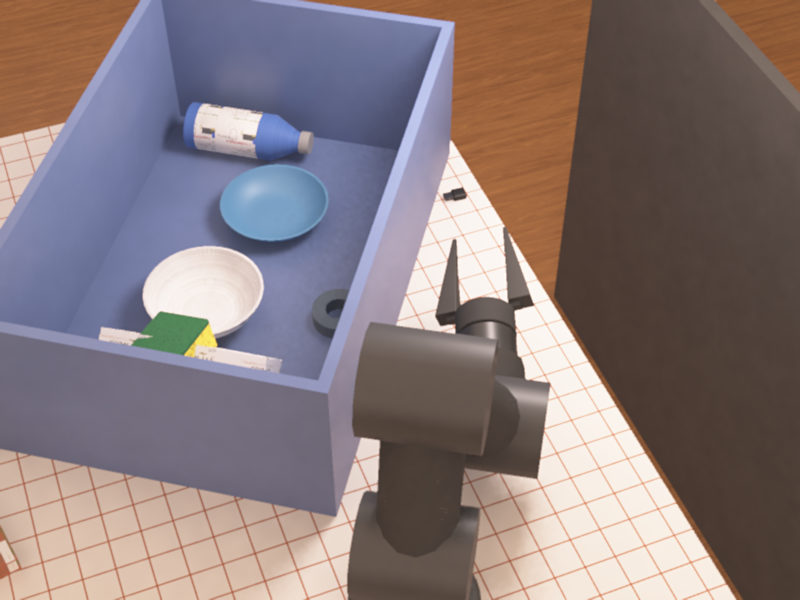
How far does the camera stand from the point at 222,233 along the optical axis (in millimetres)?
1698

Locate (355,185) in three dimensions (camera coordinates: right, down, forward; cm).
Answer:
(-6.0, -15.4, 175.7)

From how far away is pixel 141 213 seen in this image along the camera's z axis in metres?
1.722

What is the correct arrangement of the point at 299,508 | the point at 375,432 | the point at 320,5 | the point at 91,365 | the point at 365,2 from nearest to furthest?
1. the point at 375,432
2. the point at 91,365
3. the point at 299,508
4. the point at 320,5
5. the point at 365,2

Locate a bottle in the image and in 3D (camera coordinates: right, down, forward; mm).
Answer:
(242,132), at (-211, -224, 1749)

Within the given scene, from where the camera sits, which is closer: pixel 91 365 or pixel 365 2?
pixel 91 365

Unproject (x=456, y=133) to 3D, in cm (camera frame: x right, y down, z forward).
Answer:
(12.6, -37.2, 292.0)

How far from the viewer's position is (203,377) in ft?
4.199

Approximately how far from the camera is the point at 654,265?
212.0 cm

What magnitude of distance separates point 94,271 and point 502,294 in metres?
0.512

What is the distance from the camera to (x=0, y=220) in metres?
1.718

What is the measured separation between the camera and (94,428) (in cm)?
139.7

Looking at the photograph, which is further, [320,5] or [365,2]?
[365,2]

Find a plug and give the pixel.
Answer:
(455, 194)

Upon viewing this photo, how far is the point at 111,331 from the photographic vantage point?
146.2 centimetres

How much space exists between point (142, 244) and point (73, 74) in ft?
4.962

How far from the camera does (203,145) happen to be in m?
1.773

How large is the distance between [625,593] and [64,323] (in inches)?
28.74

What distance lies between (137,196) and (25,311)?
323mm
